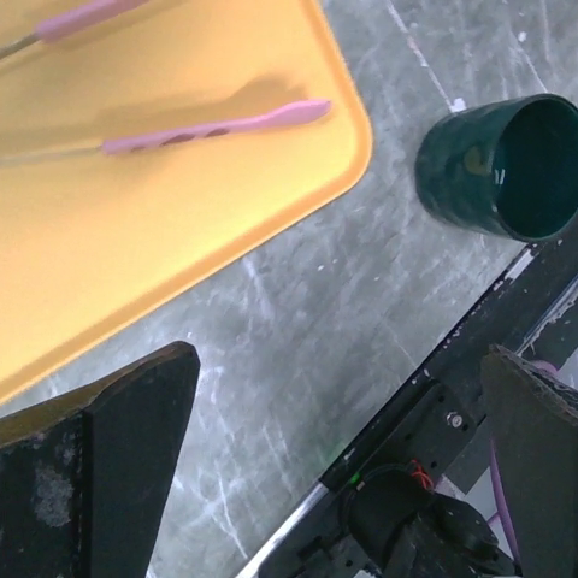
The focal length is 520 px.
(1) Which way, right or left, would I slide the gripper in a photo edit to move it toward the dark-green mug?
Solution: Right.
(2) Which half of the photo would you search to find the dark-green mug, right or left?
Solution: Right.
